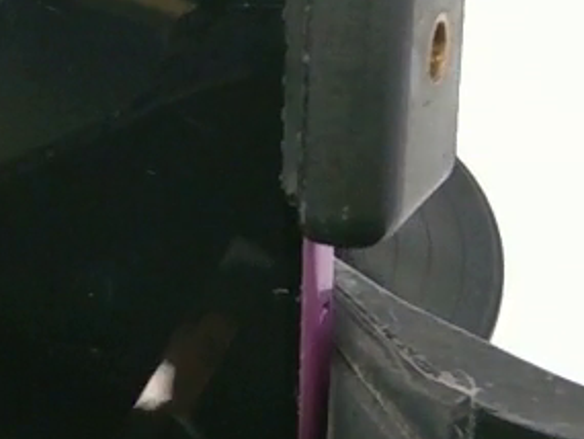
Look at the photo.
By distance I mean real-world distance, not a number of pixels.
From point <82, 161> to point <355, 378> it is 3.9 cm.
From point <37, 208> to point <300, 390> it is 3.6 cm.
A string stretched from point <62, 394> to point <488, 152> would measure 23.6 cm.
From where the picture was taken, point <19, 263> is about 10.3 cm away.
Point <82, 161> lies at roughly 9.7 cm from the camera.
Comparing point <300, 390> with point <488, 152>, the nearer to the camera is point <300, 390>.
